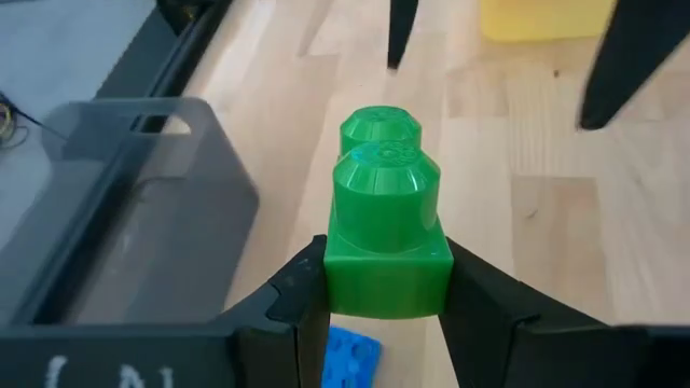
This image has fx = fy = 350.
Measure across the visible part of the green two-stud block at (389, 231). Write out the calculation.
True size ≈ 6.2 cm
Edges: (389, 107), (389, 318)
Size in the image = 318 - 107 = 211 px
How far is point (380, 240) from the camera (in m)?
0.085
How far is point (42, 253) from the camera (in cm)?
23.9
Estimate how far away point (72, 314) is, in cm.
24.0
